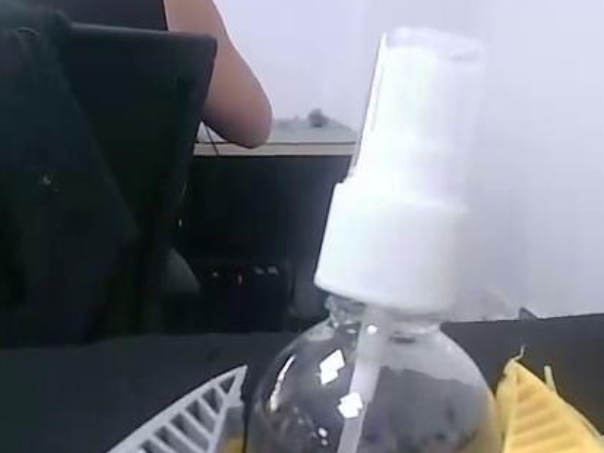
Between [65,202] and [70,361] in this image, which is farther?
[65,202]

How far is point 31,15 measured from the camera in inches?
19.72

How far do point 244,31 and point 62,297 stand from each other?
1522 millimetres

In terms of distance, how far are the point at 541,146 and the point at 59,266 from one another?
1022 mm

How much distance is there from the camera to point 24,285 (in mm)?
554

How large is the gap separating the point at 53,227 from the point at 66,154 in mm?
61

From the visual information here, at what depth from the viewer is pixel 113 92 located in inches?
22.06

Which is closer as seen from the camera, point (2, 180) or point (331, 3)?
point (2, 180)

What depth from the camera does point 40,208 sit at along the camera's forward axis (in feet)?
1.779

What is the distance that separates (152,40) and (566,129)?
2.942 feet

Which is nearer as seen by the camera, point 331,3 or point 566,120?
point 566,120

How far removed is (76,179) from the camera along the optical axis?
545 mm

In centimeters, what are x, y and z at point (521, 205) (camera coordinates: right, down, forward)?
(46.5, -4.5, 139.7)

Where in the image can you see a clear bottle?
(376, 418)

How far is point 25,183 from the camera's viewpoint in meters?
0.533

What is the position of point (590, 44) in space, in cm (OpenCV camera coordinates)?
(49.4, -31.2, 114.1)

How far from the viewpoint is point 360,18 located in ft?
6.515

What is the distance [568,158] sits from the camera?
1.219 meters
